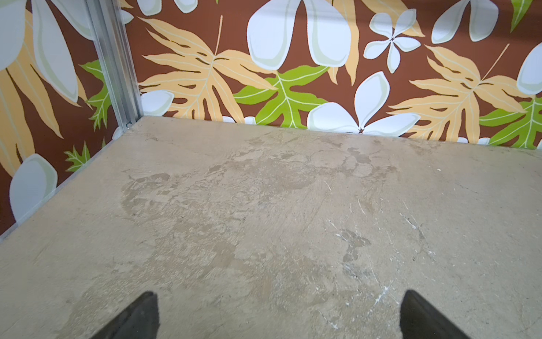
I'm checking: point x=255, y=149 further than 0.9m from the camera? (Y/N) N.
